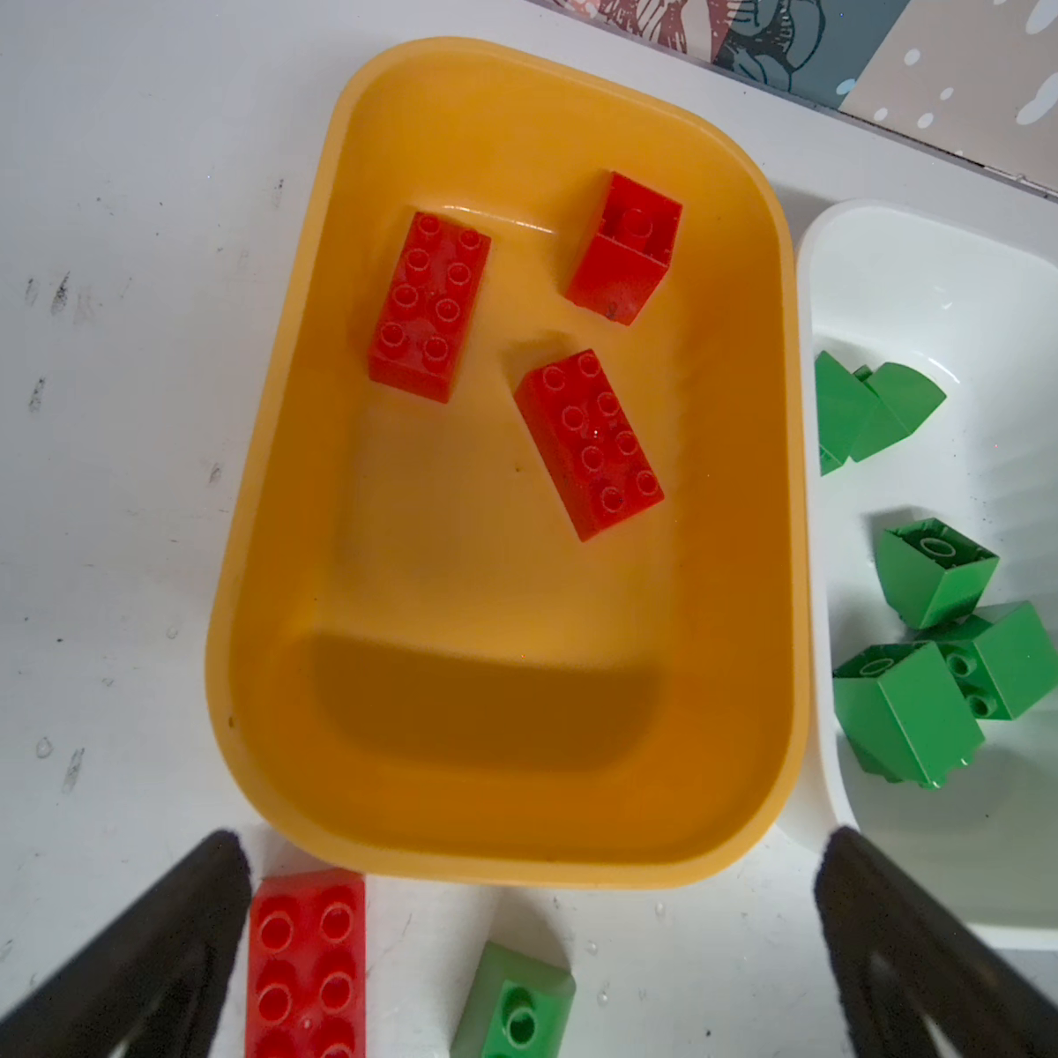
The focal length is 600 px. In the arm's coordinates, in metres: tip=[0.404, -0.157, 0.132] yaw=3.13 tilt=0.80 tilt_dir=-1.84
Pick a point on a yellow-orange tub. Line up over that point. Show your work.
Yellow-orange tub: pixel (482, 733)
Where the gripper would land: (435, 783)
Offset right in the picture ≈ 0.017 m
Offset up in the picture ≈ 0.015 m
Picture right, in the arm's axes = (cos(yaw), sin(yaw)) = (cos(3.13), sin(3.13)) = (-1.000, 0.012)
Picture up, in the arm's axes = (-sin(yaw), cos(yaw)) = (-0.012, -1.000)
Move = offset right × picture right + offset up × picture up = 0.017 × (-1.000, 0.012) + 0.015 × (-0.012, -1.000) = (-0.017, -0.015) m
Goal = tip + move = (0.404, -0.157) + (-0.017, -0.015) = (0.387, -0.172) m
Distance to move = √((-0.017)² + (-0.015)²) = 0.023 m
Lined up before moving (within 0.02 m)? 0.023 ≥ 0.02, so no
